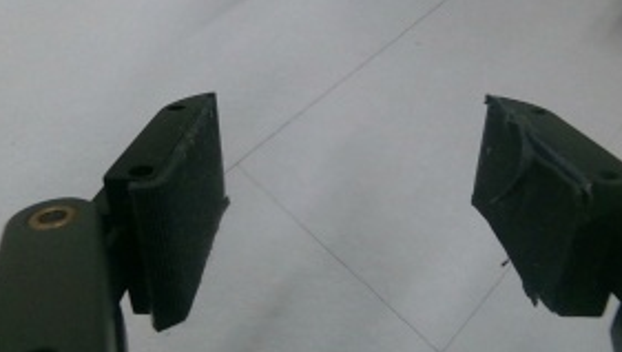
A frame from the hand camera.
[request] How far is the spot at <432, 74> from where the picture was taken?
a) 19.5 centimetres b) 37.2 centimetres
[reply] a
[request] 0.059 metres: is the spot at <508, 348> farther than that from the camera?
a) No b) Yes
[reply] b
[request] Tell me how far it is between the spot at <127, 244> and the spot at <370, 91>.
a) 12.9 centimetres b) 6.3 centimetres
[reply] a
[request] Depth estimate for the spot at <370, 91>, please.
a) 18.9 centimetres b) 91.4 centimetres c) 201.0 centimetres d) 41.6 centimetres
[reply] a
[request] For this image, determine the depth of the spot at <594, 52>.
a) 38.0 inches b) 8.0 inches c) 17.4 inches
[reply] b
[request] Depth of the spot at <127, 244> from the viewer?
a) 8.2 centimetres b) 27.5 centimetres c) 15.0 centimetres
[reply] a
